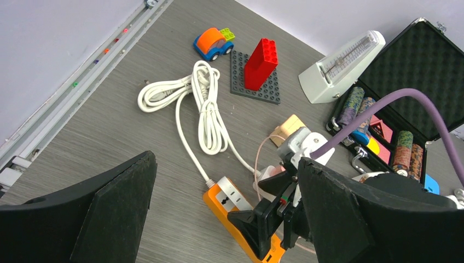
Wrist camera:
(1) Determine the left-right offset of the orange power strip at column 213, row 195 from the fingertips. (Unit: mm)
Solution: Left 27 millimetres
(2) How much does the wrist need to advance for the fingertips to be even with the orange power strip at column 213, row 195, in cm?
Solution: 8.8 centimetres
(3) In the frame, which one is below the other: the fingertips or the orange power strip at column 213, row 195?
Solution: The orange power strip at column 213, row 195
